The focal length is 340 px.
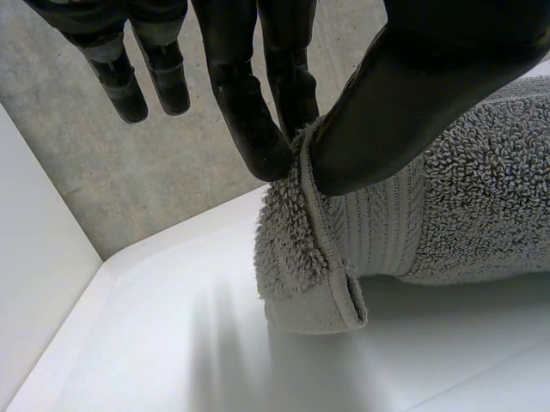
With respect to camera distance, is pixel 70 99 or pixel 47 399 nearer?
pixel 47 399

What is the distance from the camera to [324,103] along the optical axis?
26.11 inches

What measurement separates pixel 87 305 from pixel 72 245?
0.148 metres

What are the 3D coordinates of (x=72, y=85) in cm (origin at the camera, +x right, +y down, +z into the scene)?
(-34.6, -21.1, 57.0)

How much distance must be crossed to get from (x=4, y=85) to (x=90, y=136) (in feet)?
0.478

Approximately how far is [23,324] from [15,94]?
392 mm

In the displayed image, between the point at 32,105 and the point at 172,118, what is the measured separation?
0.750 feet

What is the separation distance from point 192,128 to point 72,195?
253 millimetres

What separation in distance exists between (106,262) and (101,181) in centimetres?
15.0

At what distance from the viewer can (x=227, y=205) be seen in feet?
2.145

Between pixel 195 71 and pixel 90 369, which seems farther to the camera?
pixel 195 71

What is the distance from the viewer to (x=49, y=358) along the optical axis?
0.369m

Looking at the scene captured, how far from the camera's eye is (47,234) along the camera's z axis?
0.510 metres

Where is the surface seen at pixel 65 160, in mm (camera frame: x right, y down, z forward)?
(-376, -87, 598)

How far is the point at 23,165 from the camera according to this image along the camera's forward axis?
52.9 cm

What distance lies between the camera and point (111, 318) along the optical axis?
386 mm

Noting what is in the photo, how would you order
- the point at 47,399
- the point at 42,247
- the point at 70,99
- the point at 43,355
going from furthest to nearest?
the point at 70,99 > the point at 42,247 > the point at 43,355 > the point at 47,399

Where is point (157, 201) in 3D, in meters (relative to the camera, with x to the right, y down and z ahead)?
(-0.228, -0.015, 0.651)

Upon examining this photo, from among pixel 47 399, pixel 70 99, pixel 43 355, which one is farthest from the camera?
pixel 70 99

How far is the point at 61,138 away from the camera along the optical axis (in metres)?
0.588

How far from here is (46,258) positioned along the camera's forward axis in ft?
1.582

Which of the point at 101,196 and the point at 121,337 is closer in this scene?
the point at 121,337

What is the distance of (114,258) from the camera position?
61.8 cm
